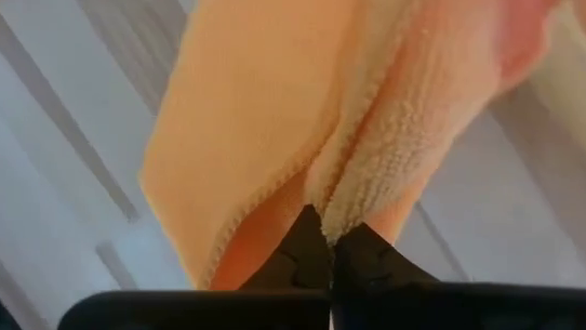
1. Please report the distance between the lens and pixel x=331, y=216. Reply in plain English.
Pixel x=331, y=216 appears at a camera distance of 3.8 inches.
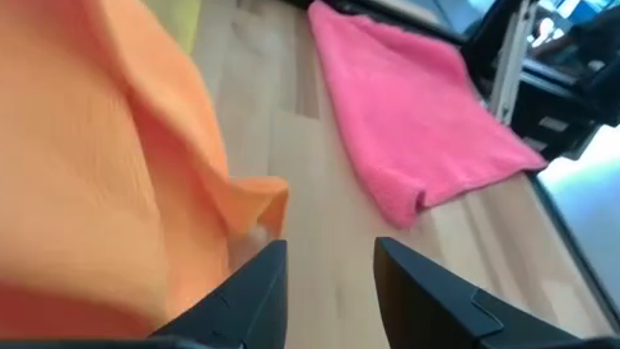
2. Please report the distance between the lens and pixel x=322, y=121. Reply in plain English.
Pixel x=322, y=121 appears at a camera distance of 13.7 inches.
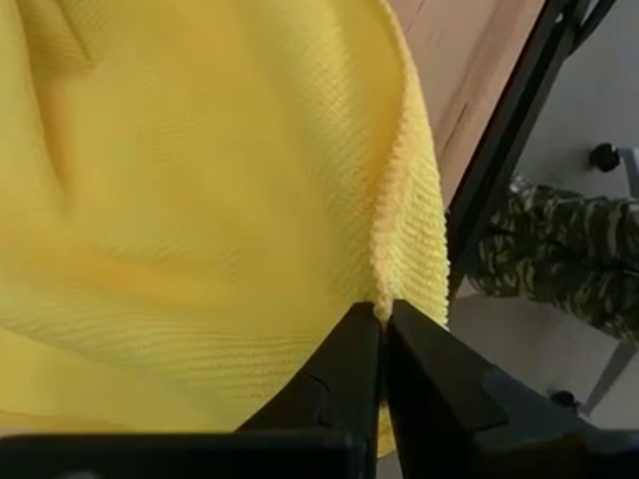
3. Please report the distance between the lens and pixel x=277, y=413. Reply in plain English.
Pixel x=277, y=413 appears at a camera distance of 2.5 inches.
